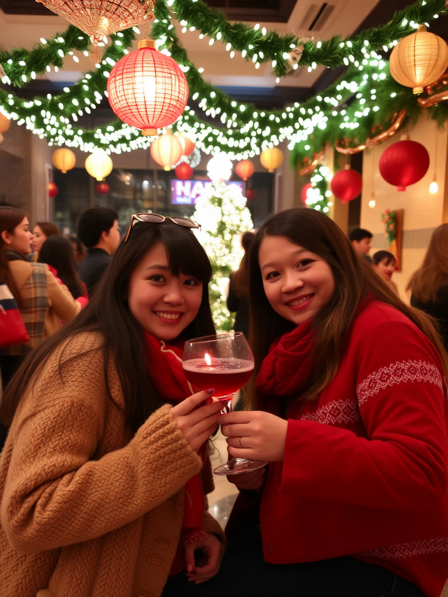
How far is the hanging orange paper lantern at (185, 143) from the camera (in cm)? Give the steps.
Edge pixels: (179, 132), (187, 156)
Physical size ≈ 33.3 cm
Size in pixels = sqrt((187 - 179)^2 + (156 - 132)^2) = 25 px
Focal length ≈ 470 px
Depth = focal length * physical size / size in pixels = 470 * 33.3 / 25 = 626.0 cm
